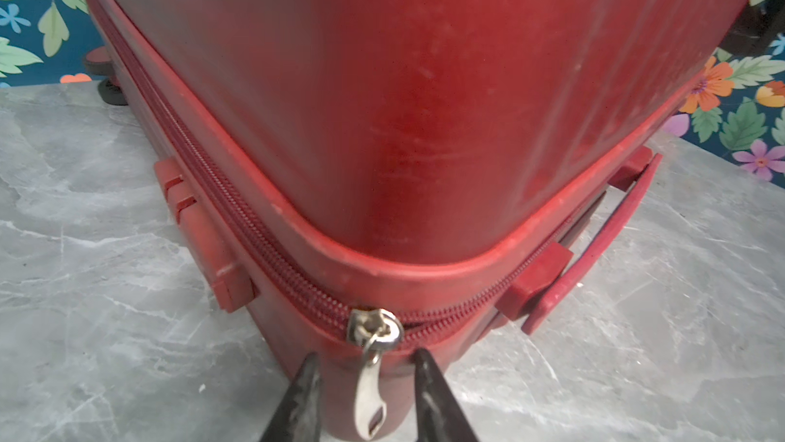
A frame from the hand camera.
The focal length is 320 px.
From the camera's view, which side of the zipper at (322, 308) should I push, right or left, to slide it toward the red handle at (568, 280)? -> Left
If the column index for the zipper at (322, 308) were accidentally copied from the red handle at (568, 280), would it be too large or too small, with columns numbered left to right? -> Too large
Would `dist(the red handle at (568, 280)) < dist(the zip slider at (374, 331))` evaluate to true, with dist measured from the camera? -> No
